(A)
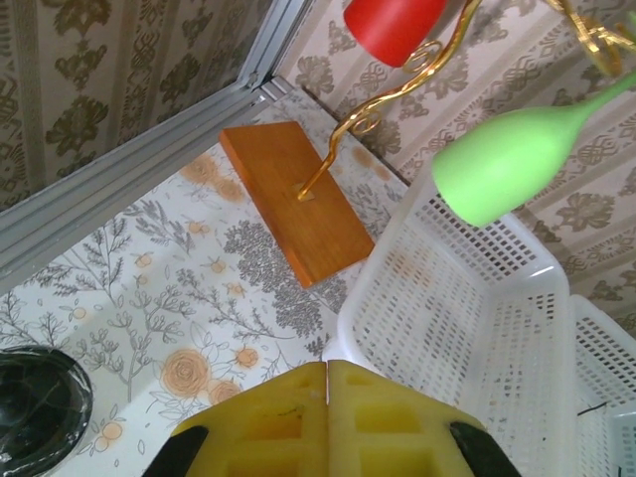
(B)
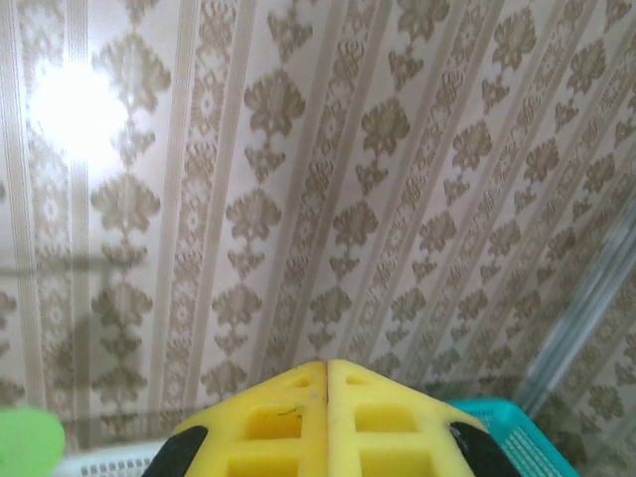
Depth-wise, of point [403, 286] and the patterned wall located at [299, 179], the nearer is the patterned wall located at [299, 179].
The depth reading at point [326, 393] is 7.4 centimetres.
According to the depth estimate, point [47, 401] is 50.1 centimetres from the camera.
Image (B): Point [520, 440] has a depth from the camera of 73.1 centimetres.
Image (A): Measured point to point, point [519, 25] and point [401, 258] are 31.4 centimetres apart.
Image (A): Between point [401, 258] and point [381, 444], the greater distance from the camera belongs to point [401, 258].
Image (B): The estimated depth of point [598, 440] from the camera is 76.6 centimetres.
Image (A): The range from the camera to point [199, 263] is 38.0 centimetres.
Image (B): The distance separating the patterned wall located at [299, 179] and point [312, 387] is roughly 40.8 centimetres.
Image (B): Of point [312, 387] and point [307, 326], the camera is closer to point [312, 387].
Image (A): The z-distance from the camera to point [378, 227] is 54.0 centimetres.
